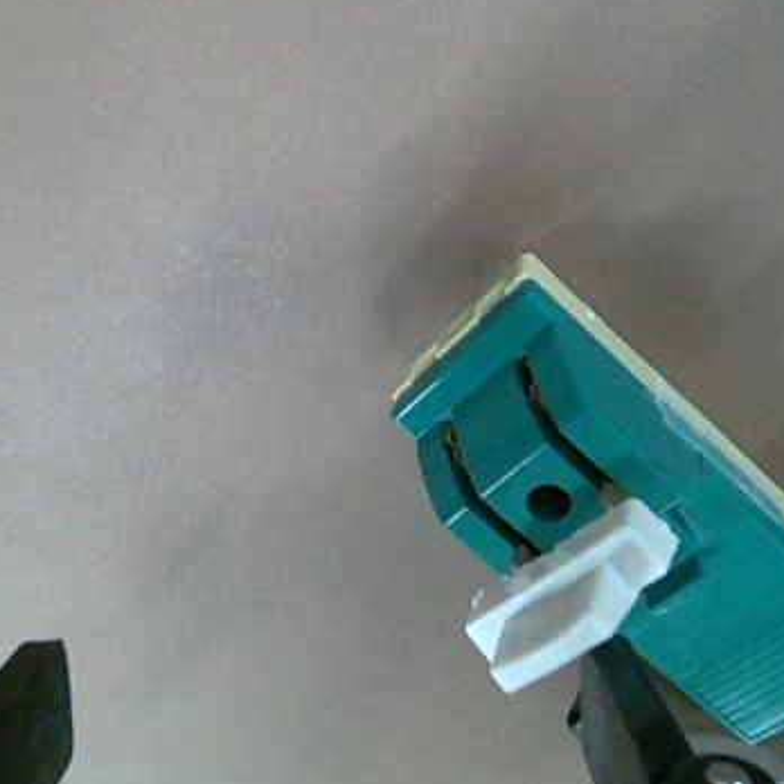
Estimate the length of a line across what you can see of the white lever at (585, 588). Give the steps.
Actual size: about 4.2 cm
Edges: (485, 652), (672, 534)
Size in pixels = sqrt((672 - 485)^2 + (652 - 534)^2) = 221 px
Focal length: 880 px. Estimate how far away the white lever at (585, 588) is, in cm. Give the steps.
Depth = focal length * actual size / size in pixels = 880 * 4.2 / 221 = 16.7 cm
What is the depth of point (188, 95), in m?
0.198
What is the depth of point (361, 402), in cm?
22.1
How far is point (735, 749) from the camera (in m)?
0.239
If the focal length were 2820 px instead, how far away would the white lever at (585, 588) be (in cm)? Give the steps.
Depth = focal length * actual size / size in pixels = 2820 * 4.2 / 221 = 53.6 cm
